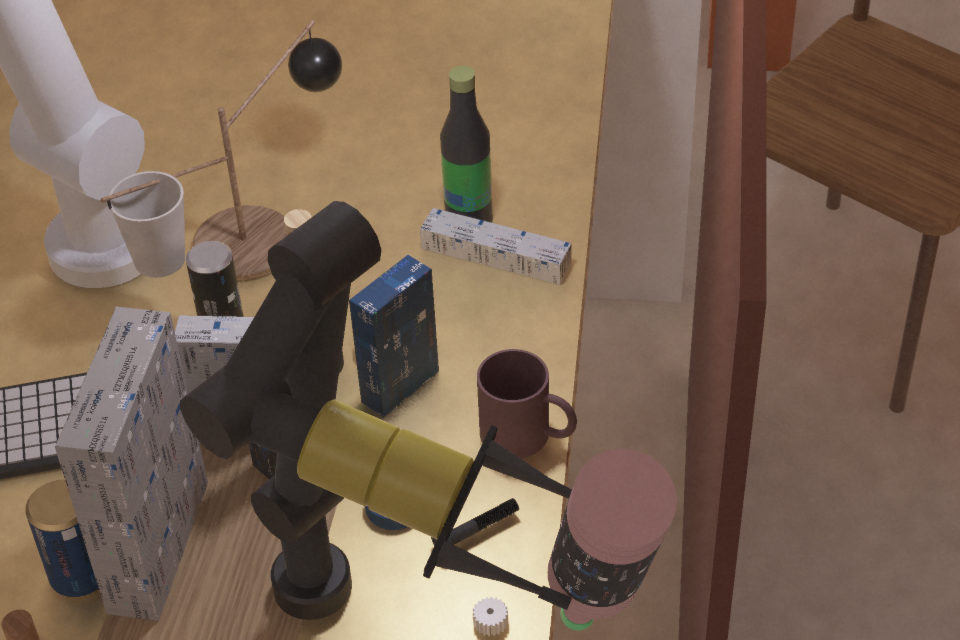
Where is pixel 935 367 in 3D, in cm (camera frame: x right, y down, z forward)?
(82.9, 8.6, 329.9)

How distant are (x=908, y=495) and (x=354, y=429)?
186.1 cm

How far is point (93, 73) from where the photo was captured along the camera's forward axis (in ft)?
8.244

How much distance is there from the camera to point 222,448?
4.822 ft

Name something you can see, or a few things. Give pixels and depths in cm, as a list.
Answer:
- cup (152, 222): 201.1 cm
- bottle (610, 534): 130.0 cm

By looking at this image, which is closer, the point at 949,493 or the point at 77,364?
the point at 77,364

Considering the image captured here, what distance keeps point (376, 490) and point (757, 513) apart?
5.723 feet

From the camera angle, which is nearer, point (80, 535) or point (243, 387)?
point (243, 387)

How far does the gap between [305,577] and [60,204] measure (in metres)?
0.616

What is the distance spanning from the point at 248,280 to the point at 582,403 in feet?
3.824

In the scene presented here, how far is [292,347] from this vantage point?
1.460 meters

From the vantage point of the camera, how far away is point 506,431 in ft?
6.479

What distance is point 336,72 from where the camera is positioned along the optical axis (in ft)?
7.196

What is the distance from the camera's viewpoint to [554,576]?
1.443 metres

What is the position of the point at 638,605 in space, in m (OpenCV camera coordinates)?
(0.259, 0.466, 2.958)

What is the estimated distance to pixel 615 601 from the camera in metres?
1.423

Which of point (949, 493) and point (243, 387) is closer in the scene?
point (243, 387)

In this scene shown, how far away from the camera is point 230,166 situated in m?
2.160
